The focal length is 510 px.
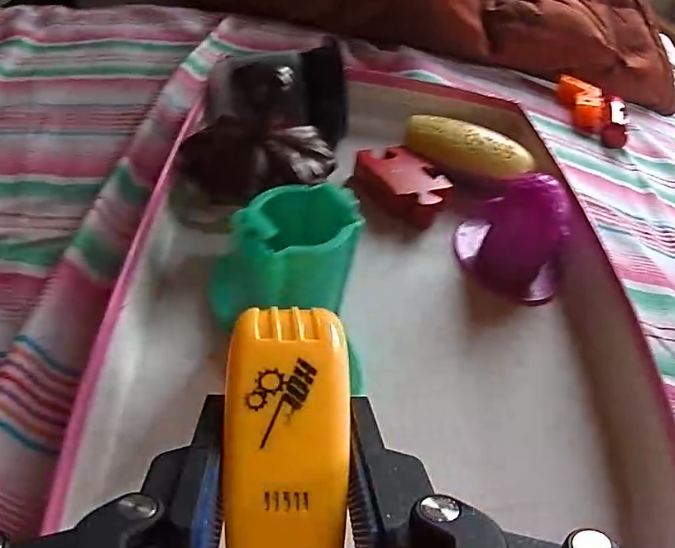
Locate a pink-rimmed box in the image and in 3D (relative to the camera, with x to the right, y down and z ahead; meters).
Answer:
[454,403], at (0.042, 0.046, 0.173)

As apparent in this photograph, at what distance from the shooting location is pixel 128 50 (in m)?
0.331

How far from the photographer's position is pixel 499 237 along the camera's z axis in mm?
215

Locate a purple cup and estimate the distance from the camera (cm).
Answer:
(516,238), 21.0 cm

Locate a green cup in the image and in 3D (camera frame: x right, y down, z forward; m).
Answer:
(289, 263), at (-0.013, -0.003, 0.135)

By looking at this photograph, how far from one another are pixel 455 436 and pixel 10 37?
44.2 centimetres

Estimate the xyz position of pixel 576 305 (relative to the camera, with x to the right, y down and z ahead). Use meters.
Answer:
(0.110, 0.014, 0.214)

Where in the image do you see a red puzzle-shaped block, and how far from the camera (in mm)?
[400, 184], 232 mm

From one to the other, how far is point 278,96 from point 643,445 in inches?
7.49

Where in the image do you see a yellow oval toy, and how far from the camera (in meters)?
[471,147], 0.248 meters

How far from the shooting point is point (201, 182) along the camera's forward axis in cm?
19.2

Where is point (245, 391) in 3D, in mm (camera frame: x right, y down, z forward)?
(-19, 24, 101)

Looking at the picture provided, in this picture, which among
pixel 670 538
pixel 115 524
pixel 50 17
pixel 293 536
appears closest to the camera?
pixel 115 524

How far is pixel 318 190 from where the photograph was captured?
0.149 metres

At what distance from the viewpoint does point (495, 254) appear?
8.62 inches

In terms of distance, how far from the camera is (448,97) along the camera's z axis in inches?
11.59

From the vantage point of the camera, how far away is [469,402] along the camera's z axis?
0.175 meters

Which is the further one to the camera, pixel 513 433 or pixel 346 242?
pixel 513 433

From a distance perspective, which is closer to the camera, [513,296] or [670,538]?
[670,538]

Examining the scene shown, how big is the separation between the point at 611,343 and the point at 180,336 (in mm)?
171

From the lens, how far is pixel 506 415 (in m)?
0.173

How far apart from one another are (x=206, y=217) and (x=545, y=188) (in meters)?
0.147
